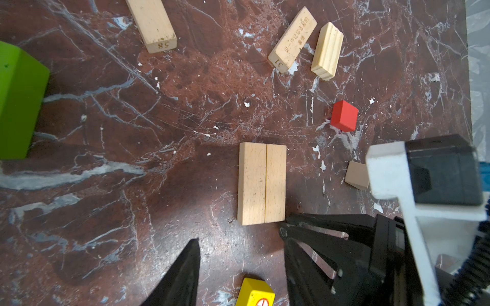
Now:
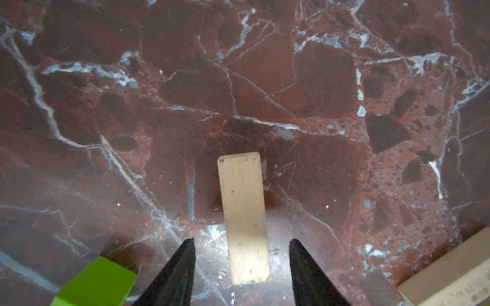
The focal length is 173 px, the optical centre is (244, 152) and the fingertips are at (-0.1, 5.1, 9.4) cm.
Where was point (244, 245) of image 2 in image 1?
[146, 9]
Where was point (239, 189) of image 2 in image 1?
out of view
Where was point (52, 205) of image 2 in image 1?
out of view
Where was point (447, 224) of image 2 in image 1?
[278, 13]
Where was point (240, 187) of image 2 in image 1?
out of view
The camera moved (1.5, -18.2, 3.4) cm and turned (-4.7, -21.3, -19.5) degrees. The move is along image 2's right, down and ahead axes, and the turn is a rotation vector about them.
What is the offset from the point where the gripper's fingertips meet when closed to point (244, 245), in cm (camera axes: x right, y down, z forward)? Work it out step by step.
Same point in image 1: (146, 9)
Lens distortion: small
Without the rotation = (146, 9) rotated by (4.7, 21.3, 19.5) degrees = (266, -18)
Parallax in y = -18 - 245 = -263 px
Pixels from centre = -18 - 152 = -170 px
Depth = (focal length × move down - pixels from centre × move ahead) / parallax = (173 × (-18.2) - (-170) × 3.4) / (-263) = (-3148.6 - (-578)) / (-263) = -2570.6 / (-263) = 9.8 cm
Right of the camera ≈ 0.1 cm
Down from the camera ≈ 4.9 cm
From the fingertips = (right, down, depth) - fingertips = (0.1, 4.9, 9.8) - (-0.1, 5.1, 9.4) = (0.2, -0.2, 0.4) cm
Between the fingers? yes
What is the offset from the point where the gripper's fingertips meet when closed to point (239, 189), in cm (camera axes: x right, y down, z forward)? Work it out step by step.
Same point in image 1: out of view, so can't triangulate
Depth ≈ 10.1 cm
Right of the camera ≈ -0.2 cm
Down from the camera ≈ 2.0 cm
From the fingertips = (right, down, depth) - fingertips = (-0.2, 2.0, 10.1) - (-0.1, 5.1, 9.4) = (-0.1, -3.1, 0.7) cm
Between the fingers? no
